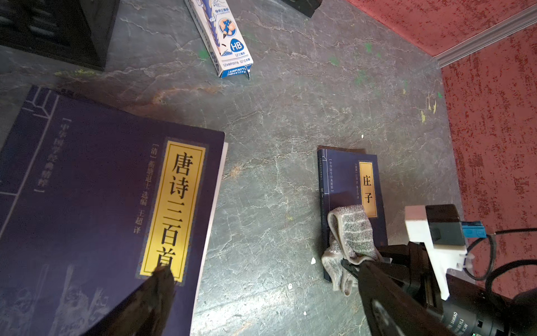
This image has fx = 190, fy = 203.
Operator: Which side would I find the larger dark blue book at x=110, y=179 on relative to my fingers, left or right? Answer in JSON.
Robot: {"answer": "left"}
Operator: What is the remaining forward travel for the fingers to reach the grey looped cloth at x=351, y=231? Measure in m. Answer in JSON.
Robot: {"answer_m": 0.137}
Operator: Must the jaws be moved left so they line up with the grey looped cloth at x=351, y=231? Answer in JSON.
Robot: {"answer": false}
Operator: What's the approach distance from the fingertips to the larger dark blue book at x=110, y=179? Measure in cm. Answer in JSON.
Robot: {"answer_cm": 5.4}
